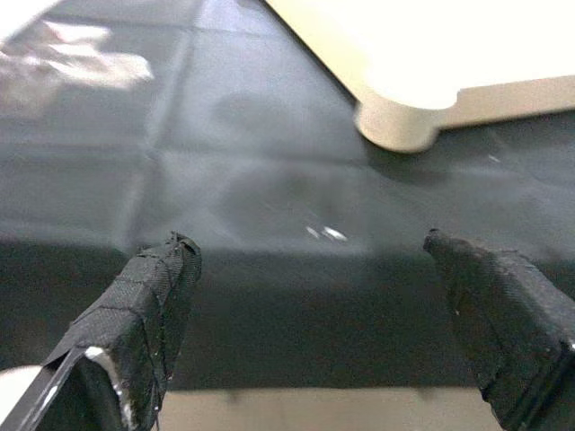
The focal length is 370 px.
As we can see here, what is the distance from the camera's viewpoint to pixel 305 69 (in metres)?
0.305

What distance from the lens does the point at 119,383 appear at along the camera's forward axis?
6.1cm

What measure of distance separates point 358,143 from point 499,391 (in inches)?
7.18

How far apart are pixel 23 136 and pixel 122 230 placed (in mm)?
96

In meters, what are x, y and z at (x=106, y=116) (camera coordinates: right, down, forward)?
(-0.116, -0.063, 0.228)

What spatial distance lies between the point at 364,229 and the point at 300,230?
0.107ft

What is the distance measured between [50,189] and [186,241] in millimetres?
130

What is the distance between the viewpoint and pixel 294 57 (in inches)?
12.64

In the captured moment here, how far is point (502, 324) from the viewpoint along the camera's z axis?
71 mm

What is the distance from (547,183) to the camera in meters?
0.227

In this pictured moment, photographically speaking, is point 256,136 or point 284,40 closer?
point 256,136

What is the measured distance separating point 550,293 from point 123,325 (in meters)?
0.077

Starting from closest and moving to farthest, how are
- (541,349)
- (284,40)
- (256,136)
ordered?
(541,349), (256,136), (284,40)

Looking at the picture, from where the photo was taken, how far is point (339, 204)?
0.641ft

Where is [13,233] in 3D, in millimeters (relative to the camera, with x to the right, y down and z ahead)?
(-128, 8, 166)

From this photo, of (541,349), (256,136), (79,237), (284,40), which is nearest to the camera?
(541,349)

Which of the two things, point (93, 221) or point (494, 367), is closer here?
point (494, 367)

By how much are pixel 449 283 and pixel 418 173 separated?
13.8 cm

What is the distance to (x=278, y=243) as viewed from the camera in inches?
6.95

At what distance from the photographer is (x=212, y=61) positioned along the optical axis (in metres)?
0.296

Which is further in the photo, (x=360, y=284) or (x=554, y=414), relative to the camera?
(x=360, y=284)

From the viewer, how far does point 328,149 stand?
228 mm

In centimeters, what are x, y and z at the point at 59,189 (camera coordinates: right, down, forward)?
(-11.7, -1.3, 18.3)
